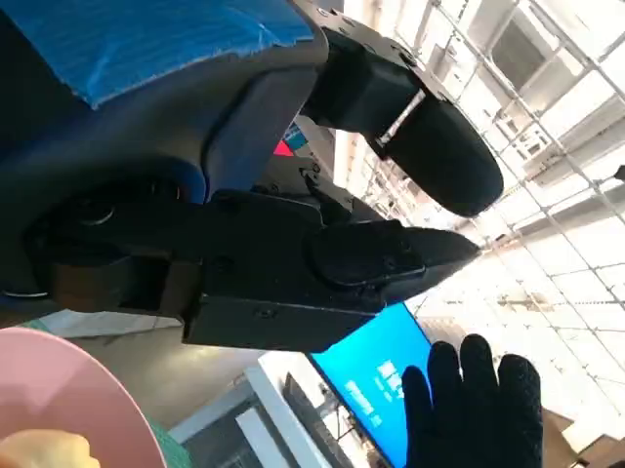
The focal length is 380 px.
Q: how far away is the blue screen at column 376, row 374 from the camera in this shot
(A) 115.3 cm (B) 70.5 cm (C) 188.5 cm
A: A
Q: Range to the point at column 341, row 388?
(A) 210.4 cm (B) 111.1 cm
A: B
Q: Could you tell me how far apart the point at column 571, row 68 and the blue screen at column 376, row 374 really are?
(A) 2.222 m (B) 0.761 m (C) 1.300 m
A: A
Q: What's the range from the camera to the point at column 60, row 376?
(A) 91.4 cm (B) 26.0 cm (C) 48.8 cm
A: B
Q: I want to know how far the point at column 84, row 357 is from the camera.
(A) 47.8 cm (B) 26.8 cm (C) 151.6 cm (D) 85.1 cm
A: B
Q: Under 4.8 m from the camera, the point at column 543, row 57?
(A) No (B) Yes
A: B
